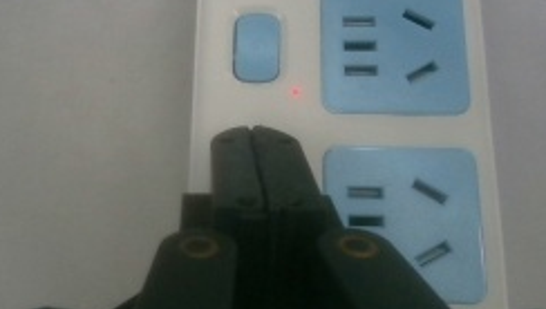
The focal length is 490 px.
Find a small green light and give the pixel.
I can't see the small green light here.

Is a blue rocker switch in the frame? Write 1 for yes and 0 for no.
1

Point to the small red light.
(296, 92)

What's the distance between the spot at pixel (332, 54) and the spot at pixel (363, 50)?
0.3 in

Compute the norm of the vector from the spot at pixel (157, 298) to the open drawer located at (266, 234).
I can't see the open drawer here.

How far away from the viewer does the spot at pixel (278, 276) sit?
3.1 in

